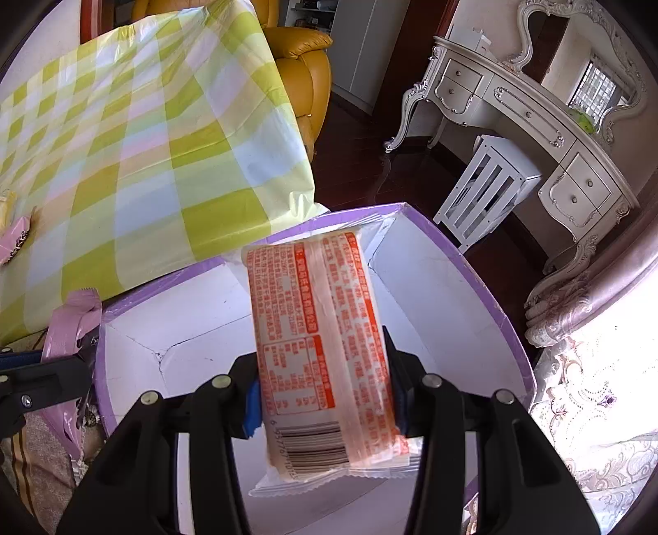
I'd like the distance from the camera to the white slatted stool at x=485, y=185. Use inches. Roughly 32.5 inches from the viewpoint.
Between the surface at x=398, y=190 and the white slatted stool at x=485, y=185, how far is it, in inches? Estimated: 18.7 inches.
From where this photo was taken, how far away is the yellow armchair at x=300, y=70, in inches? Approximately 29.9 inches.
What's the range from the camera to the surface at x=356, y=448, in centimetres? Depth: 6.9 centimetres.
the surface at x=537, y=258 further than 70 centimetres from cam yes
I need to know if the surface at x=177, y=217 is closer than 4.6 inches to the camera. no
